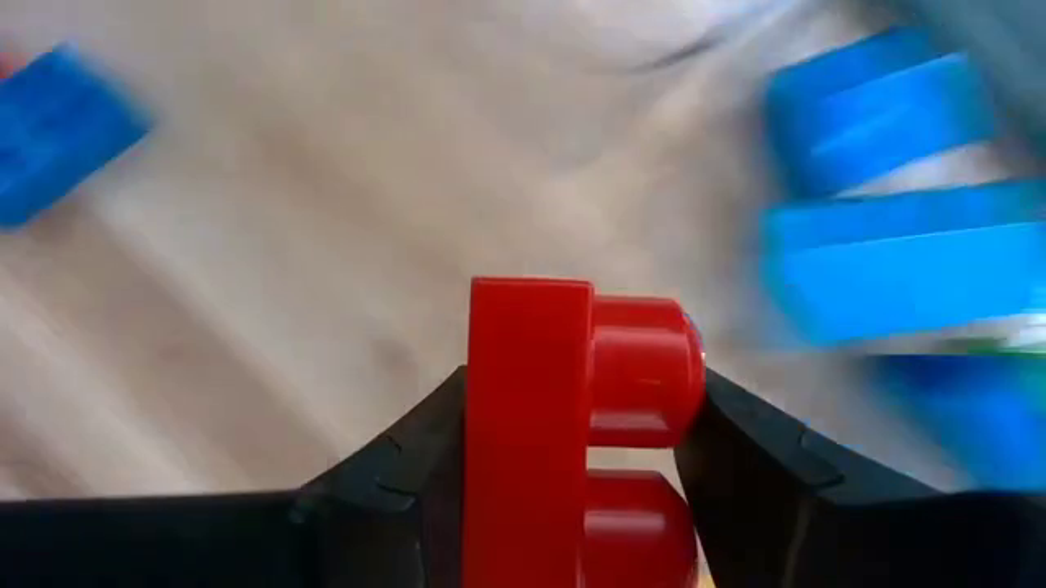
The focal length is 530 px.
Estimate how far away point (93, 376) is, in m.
0.204
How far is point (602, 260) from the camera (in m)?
0.246
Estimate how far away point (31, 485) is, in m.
0.196
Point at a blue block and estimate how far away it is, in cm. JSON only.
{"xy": [902, 263], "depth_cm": 22.9}
